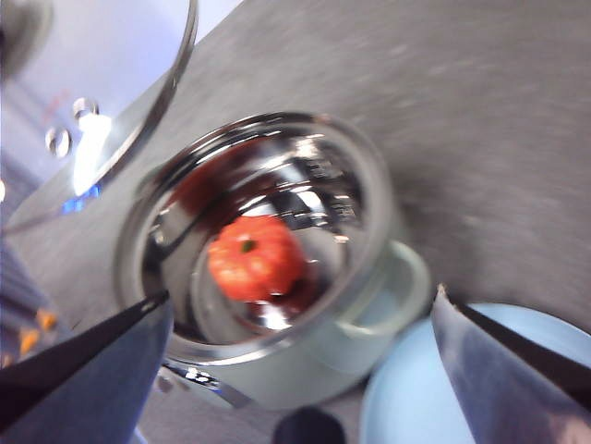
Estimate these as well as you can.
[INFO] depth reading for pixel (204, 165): 39.6 cm
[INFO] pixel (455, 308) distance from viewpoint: 12.0 cm
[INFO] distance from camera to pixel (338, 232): 43.5 cm
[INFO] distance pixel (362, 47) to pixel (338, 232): 35.1 cm
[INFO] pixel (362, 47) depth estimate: 64.2 cm
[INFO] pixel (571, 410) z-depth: 7.8 cm
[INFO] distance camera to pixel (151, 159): 66.7 cm
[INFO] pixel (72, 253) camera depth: 60.0 cm
